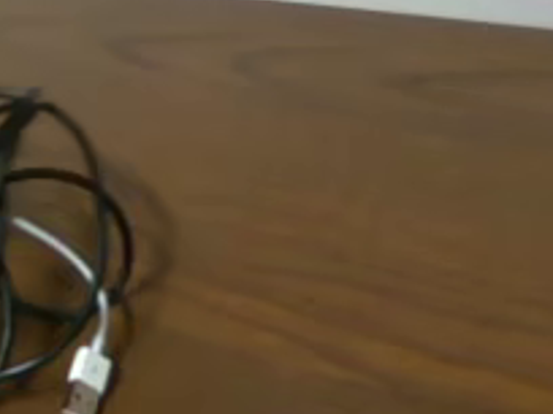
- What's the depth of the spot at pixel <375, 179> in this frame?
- 17.5 inches.
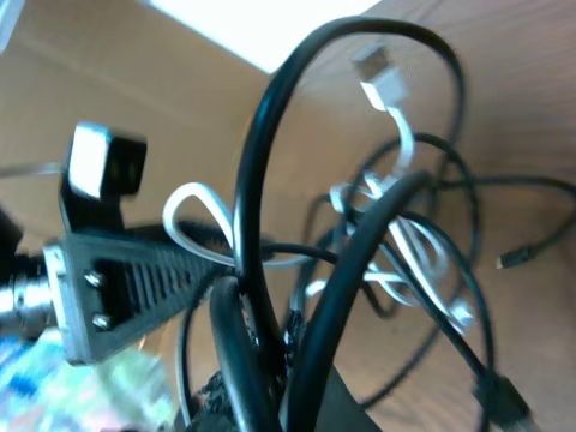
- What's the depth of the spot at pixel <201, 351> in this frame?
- 29.1 inches.
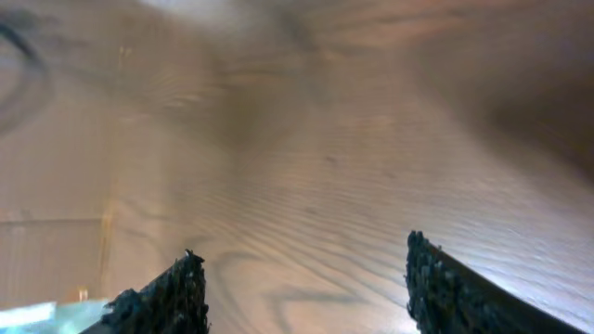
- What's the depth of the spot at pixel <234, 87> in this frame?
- 14.2 inches.
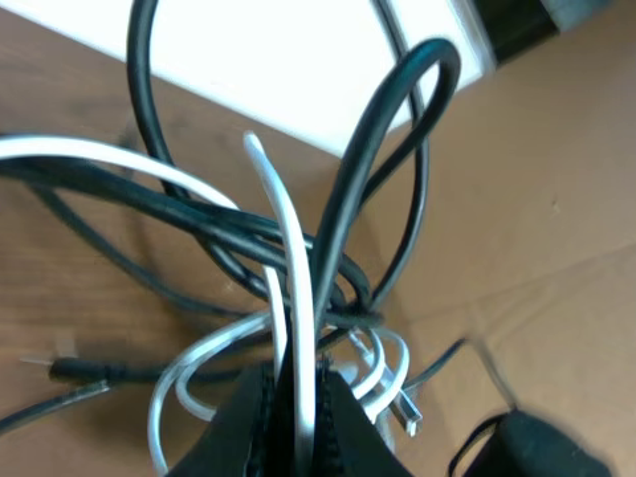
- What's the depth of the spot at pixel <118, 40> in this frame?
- 19.9 inches.
